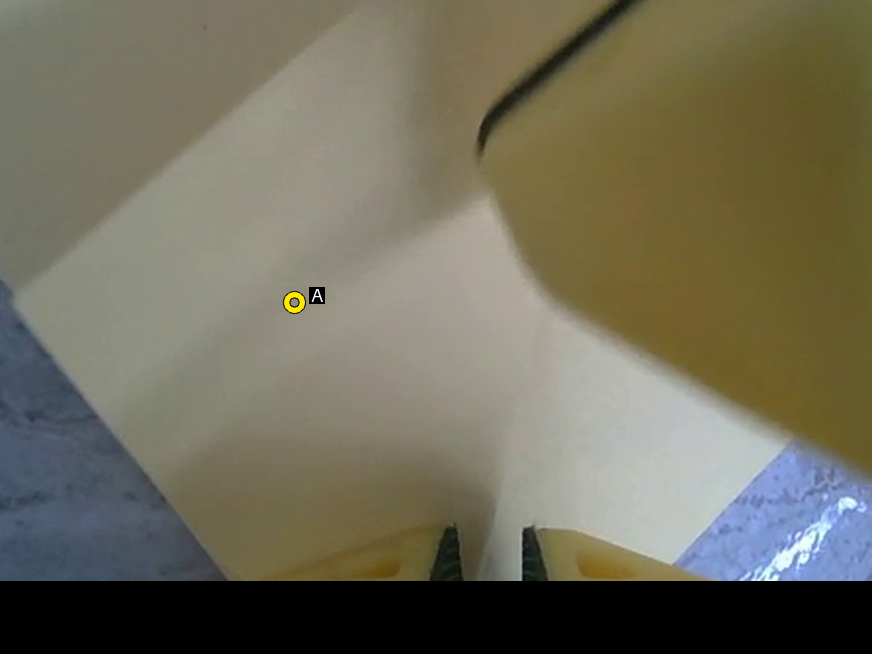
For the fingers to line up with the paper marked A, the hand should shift 2.1 cm to the left.
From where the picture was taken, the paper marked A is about 8.4 cm away.
